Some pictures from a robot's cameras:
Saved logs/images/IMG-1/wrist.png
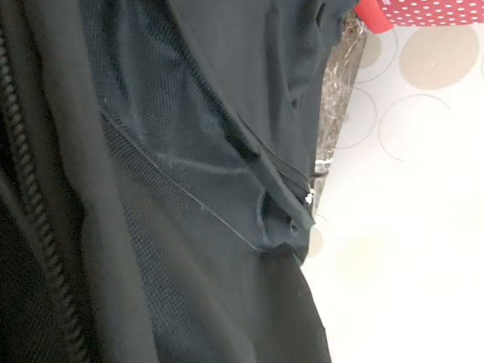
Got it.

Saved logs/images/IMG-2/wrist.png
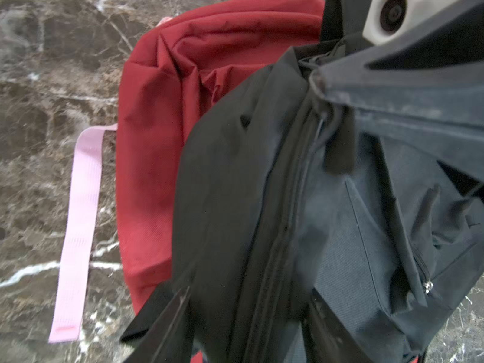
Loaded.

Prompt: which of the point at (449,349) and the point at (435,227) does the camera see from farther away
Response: The point at (449,349).

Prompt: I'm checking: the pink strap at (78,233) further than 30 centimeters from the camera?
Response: No.

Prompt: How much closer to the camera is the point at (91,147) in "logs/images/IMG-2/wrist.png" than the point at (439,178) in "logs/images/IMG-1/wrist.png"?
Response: 53.6 centimeters.

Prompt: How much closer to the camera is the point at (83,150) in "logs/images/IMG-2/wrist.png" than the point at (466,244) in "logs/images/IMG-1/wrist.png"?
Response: 51.5 centimeters.

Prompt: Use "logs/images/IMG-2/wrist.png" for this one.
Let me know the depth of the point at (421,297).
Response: 18.7 centimeters.

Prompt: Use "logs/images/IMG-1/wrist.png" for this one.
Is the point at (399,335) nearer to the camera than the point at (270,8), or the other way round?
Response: The point at (270,8).

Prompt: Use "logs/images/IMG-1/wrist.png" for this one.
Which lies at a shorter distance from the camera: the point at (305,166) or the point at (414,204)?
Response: The point at (305,166).

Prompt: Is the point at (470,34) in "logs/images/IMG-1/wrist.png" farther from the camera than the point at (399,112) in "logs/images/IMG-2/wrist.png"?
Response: Yes.

